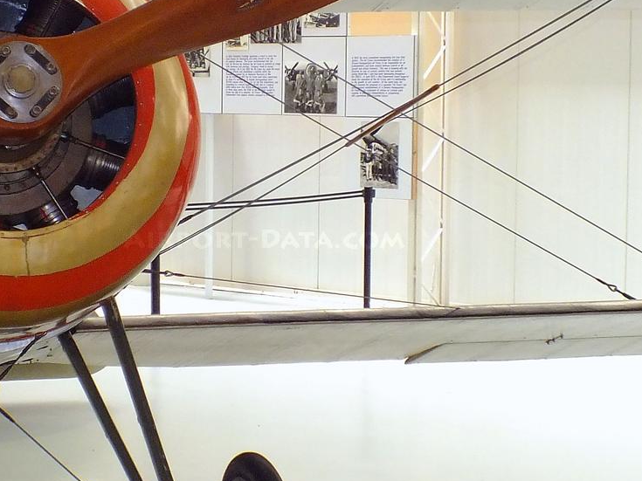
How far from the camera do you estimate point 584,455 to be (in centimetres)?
582

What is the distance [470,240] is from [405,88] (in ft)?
4.57

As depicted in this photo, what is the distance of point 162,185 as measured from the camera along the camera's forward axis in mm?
2393

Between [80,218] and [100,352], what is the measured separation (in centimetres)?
163

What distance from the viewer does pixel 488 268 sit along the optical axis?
1053 cm

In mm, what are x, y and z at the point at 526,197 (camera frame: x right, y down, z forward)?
(1692, -354, 10417)

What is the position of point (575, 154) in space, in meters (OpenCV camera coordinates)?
(2.01, -0.68, 9.99)

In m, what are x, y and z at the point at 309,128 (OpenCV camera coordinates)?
(-0.11, -1.03, 11.53)

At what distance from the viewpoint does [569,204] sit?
1009cm

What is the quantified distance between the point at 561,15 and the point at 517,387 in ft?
12.1

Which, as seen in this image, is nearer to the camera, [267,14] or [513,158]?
[267,14]

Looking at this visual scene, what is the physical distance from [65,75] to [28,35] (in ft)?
0.80

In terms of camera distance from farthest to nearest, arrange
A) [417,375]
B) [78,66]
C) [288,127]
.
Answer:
[288,127] → [417,375] → [78,66]

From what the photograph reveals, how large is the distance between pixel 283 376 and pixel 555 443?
223 cm

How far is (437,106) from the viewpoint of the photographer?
35.4 feet

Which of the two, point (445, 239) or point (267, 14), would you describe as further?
point (445, 239)

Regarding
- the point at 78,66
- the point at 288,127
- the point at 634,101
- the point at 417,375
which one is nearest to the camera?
the point at 78,66

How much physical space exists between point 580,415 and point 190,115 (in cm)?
467

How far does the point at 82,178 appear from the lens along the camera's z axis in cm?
241

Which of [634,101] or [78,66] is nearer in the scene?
[78,66]

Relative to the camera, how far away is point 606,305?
3.88 m

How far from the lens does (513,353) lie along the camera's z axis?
4.33 meters

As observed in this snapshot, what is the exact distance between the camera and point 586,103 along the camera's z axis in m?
9.90
